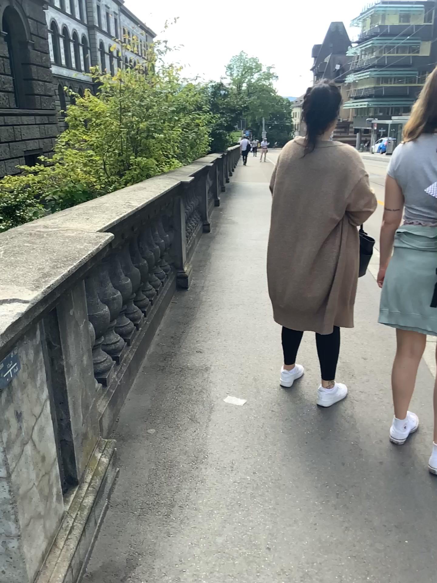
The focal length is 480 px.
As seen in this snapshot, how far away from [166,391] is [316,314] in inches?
38.3

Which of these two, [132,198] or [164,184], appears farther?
[164,184]

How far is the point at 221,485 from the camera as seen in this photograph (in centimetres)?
206

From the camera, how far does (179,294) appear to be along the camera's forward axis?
4.61 meters

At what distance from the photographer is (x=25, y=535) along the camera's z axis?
53.8 inches

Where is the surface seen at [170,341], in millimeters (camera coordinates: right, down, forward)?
(-339, 409, 3502)

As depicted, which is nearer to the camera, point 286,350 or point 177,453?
point 177,453

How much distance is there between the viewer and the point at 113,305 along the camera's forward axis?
2.89 m

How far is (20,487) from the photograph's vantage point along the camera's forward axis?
4.36ft

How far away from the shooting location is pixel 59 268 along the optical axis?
1362 millimetres

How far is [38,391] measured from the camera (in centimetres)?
146

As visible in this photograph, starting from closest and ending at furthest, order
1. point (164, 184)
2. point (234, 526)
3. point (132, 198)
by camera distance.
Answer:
point (234, 526), point (132, 198), point (164, 184)

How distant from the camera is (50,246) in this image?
5.17 ft

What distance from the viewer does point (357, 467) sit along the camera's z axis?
219 cm

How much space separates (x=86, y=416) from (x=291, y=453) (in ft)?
3.17

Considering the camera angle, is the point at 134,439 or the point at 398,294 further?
the point at 134,439

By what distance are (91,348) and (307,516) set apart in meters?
1.28

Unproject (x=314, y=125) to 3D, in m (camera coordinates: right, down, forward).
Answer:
(0.46, -0.76, 2.31)

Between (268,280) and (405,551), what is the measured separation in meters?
1.36

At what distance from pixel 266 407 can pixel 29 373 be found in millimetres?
1550

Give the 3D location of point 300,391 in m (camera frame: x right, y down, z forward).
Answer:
(0.48, 0.62, 2.81)

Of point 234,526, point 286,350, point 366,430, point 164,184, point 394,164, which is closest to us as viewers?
point 234,526

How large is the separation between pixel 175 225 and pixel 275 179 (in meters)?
2.45
